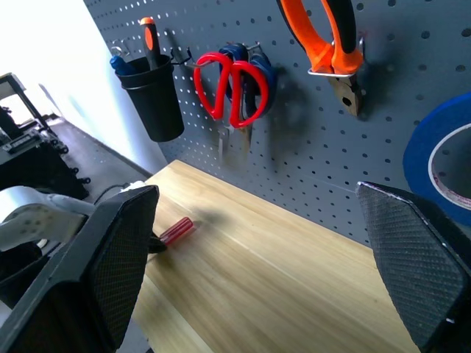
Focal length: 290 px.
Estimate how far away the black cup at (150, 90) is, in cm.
43.7
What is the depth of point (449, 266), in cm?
6.1
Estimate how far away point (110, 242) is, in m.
0.065
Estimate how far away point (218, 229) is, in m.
0.532
